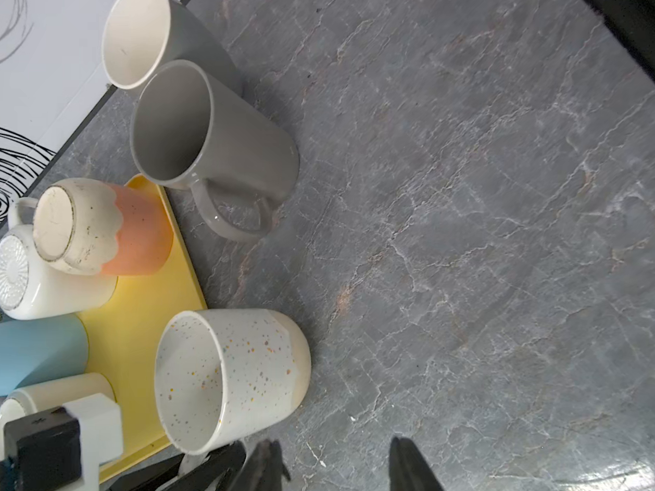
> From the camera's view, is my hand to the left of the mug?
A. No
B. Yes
A
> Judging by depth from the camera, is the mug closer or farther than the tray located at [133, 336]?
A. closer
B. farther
A
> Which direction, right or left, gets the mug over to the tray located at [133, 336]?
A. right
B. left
B
